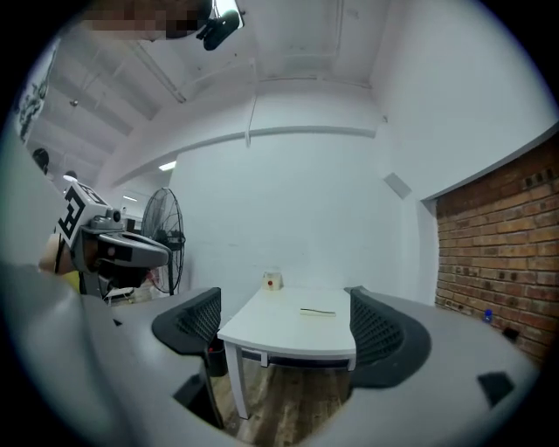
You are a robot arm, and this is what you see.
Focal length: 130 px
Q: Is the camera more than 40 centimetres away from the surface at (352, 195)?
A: yes
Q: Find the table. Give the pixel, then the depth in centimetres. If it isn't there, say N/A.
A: (287, 336), 39.8 centimetres
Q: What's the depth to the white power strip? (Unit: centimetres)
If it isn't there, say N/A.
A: N/A
